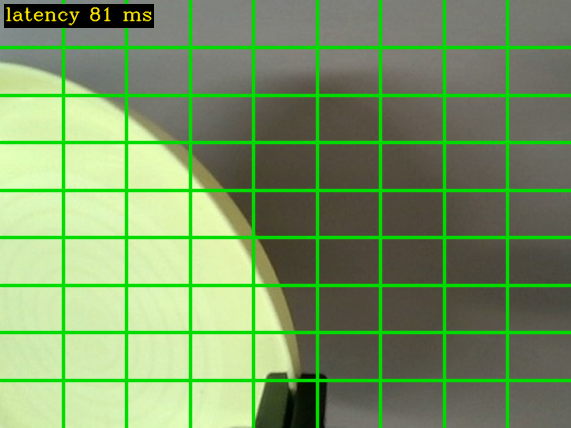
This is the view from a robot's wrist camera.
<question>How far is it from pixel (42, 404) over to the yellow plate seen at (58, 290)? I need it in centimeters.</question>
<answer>5.6 cm.</answer>
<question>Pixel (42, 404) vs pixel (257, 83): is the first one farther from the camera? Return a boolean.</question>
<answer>False</answer>
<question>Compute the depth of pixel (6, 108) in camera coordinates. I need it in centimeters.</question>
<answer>19.2 cm.</answer>
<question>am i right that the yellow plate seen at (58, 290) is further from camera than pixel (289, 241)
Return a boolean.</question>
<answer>False</answer>
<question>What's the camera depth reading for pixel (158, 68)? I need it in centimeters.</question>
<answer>30.6 cm.</answer>
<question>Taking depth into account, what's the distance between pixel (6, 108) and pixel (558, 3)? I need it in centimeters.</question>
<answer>21.1 cm.</answer>
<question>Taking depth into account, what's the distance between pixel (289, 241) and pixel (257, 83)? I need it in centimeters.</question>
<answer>8.7 cm.</answer>
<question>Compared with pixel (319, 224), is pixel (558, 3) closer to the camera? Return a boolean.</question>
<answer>True</answer>
